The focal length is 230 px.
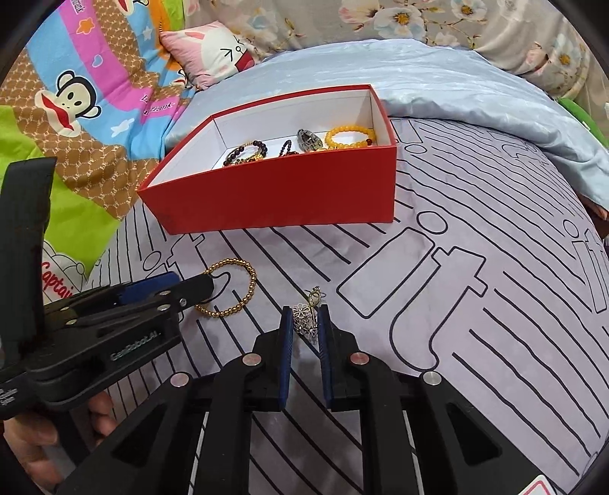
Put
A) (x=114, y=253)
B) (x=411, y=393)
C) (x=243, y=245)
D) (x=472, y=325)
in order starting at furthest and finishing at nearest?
(x=114, y=253), (x=243, y=245), (x=472, y=325), (x=411, y=393)

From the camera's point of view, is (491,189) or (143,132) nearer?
(491,189)

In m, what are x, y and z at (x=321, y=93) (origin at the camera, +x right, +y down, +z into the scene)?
(0.020, -0.204, 0.245)

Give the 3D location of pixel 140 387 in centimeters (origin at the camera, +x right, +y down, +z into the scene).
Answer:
(-13.3, 10.5, 13.3)

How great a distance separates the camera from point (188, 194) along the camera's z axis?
17.3 cm

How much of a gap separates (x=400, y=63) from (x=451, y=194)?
1.813 ft

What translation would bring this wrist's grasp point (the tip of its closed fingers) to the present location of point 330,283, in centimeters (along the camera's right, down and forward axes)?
(1.6, -1.9, 2.6)

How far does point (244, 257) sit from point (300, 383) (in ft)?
0.346

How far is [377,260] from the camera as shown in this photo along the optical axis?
6.17 inches

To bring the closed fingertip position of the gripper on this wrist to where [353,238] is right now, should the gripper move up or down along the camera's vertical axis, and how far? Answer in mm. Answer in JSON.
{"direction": "up", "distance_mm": 50}

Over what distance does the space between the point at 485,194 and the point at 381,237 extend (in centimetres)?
12.1

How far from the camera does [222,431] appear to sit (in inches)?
1.82

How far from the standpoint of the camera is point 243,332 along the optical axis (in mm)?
148

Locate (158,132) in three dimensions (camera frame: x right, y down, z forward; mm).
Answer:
(-310, -260, 376)

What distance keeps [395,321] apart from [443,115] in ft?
1.003

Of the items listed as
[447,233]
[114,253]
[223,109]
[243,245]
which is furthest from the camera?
[223,109]

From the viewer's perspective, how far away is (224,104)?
1.285ft

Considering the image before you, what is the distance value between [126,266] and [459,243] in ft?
1.074

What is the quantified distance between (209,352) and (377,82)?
1.444 feet

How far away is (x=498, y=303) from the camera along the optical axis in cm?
11.5

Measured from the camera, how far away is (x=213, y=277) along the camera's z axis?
0.180 metres

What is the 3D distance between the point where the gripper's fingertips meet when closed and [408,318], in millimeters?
61

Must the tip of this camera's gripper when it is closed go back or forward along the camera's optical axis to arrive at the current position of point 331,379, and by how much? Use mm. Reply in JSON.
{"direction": "back", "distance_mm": 56}

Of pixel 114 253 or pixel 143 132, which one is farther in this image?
pixel 143 132

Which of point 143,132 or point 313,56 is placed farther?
point 313,56

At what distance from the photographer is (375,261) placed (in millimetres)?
157

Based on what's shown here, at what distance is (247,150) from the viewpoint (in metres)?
0.297
